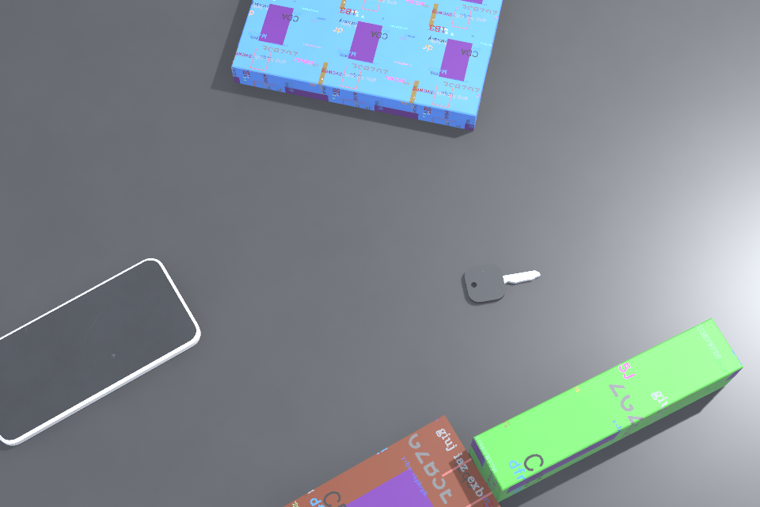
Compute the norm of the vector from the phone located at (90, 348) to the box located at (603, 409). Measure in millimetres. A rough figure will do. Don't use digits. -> Three hundred forty-one millimetres.
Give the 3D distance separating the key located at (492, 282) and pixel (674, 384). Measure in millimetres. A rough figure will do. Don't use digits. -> One hundred forty-four millimetres.
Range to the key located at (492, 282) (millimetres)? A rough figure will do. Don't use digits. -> Eight hundred fifteen millimetres.
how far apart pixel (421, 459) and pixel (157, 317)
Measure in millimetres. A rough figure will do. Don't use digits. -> Two hundred four millimetres.
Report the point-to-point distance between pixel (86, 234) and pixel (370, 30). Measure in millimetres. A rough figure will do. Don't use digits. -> Two hundred fifty-three millimetres.
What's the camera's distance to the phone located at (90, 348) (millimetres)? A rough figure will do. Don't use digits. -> Seven hundred ninety-three millimetres.
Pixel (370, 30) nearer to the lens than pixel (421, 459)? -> No.
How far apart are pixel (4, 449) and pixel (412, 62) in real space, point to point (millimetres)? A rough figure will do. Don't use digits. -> Three hundred ninety millimetres.
